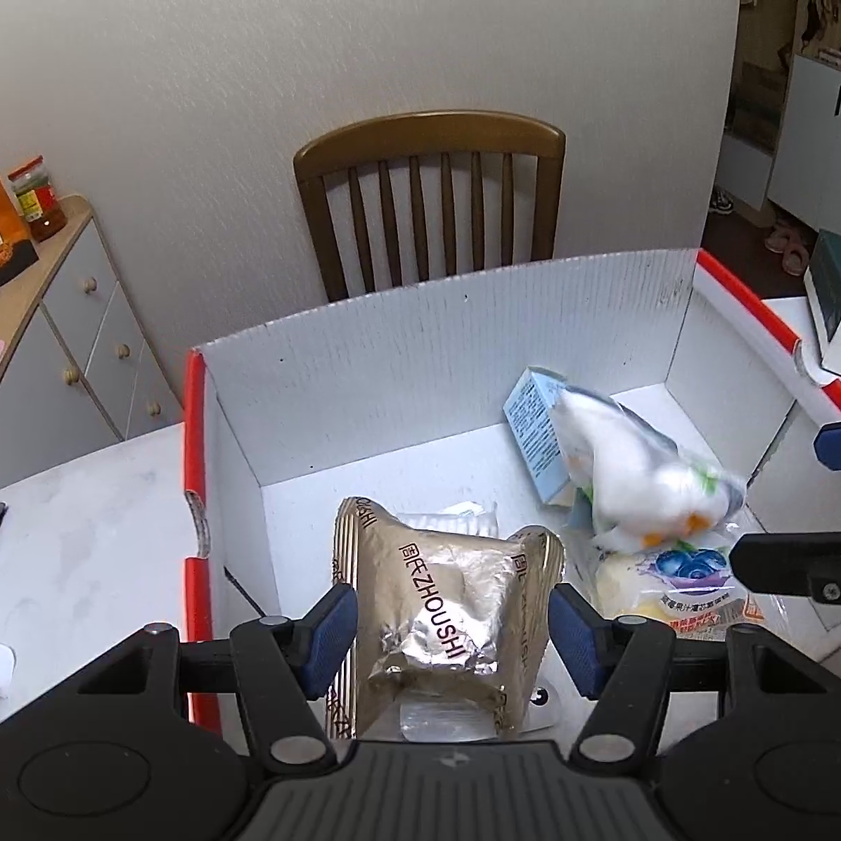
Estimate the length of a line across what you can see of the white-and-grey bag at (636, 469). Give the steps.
Physical span ≈ 4.8 cm
Endpoints: (594, 536), (660, 433)
Span in the image = √((660 - 594)² + (536 - 433)²) = 122 px
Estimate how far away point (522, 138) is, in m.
0.741
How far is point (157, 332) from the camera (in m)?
0.891
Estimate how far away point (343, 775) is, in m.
0.055
